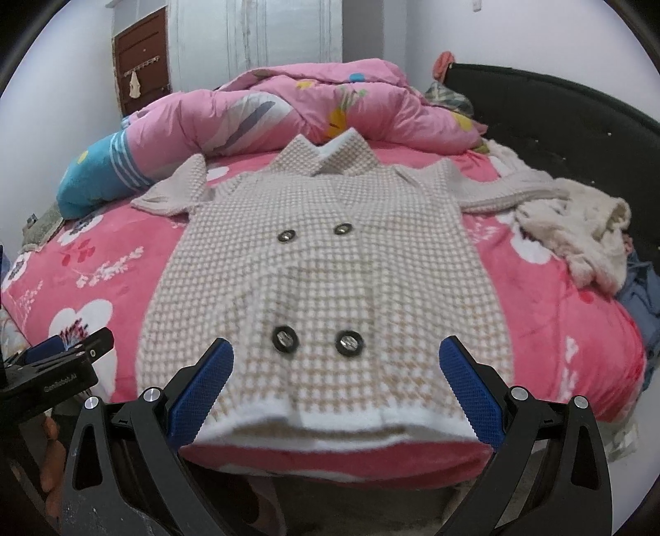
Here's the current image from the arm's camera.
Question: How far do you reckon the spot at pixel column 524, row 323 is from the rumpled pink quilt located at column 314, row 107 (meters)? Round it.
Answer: Approximately 0.76 m.

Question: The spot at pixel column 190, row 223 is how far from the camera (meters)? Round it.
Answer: Approximately 0.38 m.

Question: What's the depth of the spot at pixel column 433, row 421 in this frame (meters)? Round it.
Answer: Approximately 0.17 m.

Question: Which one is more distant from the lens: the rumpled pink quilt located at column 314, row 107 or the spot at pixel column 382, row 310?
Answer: The rumpled pink quilt located at column 314, row 107.

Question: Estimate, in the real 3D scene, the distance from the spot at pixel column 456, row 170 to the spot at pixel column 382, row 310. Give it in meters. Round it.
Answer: Approximately 0.43 m.

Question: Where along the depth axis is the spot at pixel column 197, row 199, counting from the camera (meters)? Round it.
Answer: Approximately 0.42 m.

